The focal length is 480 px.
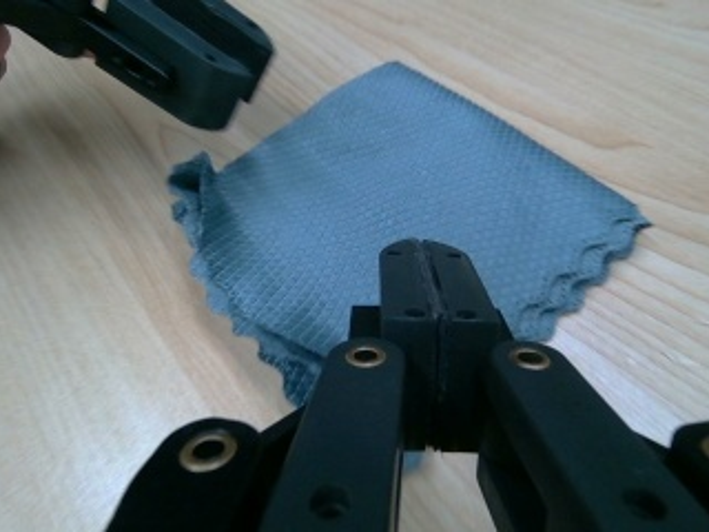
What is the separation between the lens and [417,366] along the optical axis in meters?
0.074

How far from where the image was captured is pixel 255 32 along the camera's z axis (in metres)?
0.158

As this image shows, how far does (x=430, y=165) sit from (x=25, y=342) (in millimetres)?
150

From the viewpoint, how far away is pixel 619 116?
0.186 meters

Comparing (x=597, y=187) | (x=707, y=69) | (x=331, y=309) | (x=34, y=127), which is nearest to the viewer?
(x=331, y=309)

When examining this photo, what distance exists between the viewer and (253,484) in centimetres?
5.2

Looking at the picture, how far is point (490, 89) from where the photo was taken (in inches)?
8.08

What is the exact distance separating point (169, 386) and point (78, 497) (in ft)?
0.112

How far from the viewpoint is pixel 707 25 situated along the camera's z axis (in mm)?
214

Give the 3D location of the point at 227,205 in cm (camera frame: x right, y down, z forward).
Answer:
(-4.6, -2.2, 17.8)

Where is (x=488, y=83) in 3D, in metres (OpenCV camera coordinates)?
(0.059, -0.080, 0.208)

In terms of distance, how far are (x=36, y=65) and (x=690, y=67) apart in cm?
32.1

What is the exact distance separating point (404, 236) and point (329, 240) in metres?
0.025

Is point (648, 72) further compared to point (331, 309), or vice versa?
point (648, 72)

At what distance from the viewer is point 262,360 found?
0.140m

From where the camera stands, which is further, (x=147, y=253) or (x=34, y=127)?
(x=34, y=127)

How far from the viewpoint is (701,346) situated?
5.05 inches
